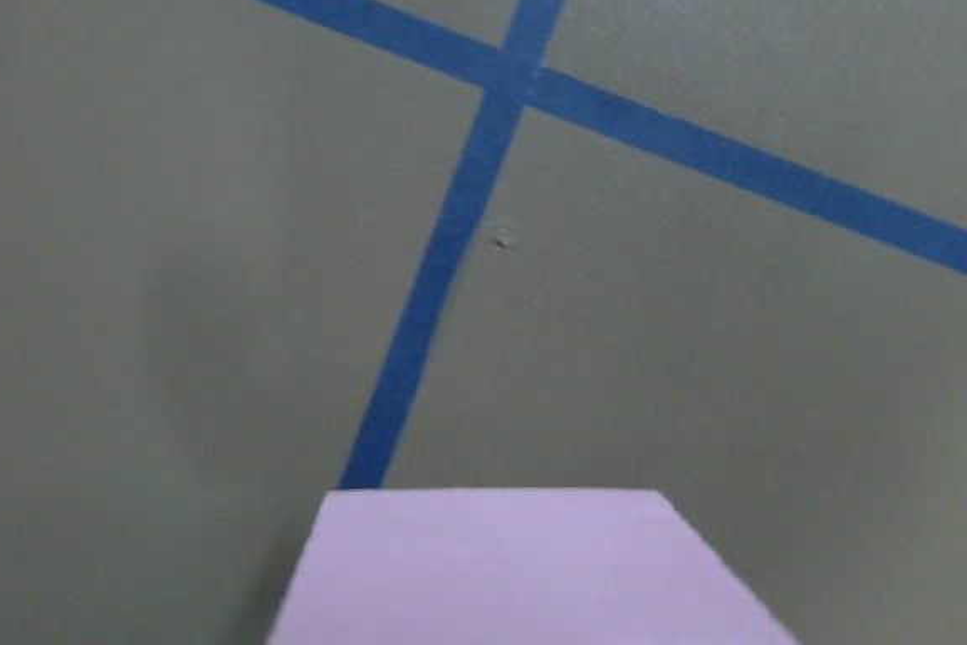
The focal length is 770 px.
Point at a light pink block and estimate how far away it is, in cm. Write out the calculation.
Position in the image: (408, 560)
Opposite edges: (299, 566), (724, 566)
Span in the image = 724 − 299 = 425 px
Physical span ≈ 7.4 cm
Distance = focal length × physical span / span in the image = 770 × 7.4 / 425 = 13.4 cm
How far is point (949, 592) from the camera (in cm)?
18.7
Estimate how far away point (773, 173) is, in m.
0.186
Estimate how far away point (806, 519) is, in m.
0.187
